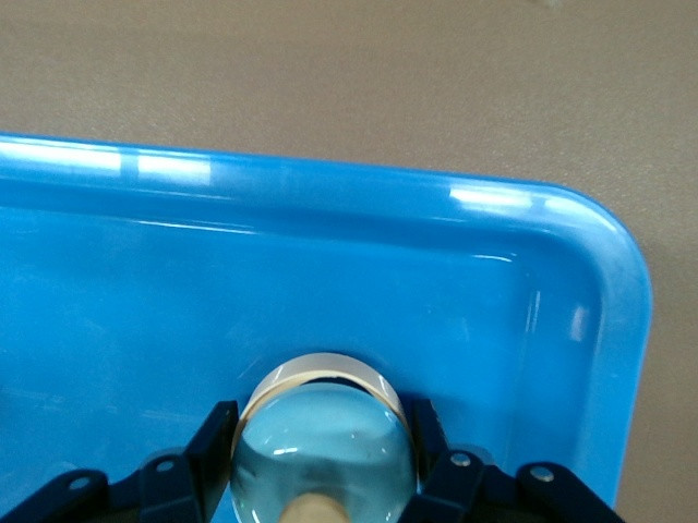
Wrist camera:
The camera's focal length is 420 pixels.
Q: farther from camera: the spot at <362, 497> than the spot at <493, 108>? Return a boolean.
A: false
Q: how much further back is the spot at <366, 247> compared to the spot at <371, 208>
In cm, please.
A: ~3.2 cm
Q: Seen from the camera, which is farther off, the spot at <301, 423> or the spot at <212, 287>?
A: the spot at <212, 287>
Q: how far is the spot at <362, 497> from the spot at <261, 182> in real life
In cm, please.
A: ~9.0 cm
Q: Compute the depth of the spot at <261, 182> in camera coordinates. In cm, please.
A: ~11.8 cm
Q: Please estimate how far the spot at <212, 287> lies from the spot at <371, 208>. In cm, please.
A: ~7.2 cm
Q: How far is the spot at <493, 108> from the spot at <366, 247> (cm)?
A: ~6.5 cm
